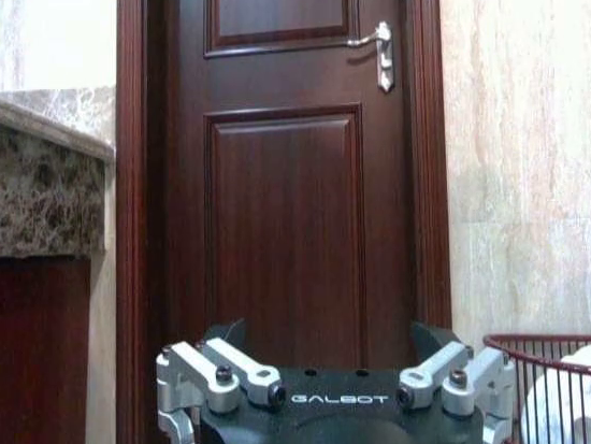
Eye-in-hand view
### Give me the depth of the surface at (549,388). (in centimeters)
61.0

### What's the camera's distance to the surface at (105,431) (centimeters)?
92.2

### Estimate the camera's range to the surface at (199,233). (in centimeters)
98.8

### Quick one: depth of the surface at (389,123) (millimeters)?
923

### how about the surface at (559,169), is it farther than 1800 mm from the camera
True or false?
False.

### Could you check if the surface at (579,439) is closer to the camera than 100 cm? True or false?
True.

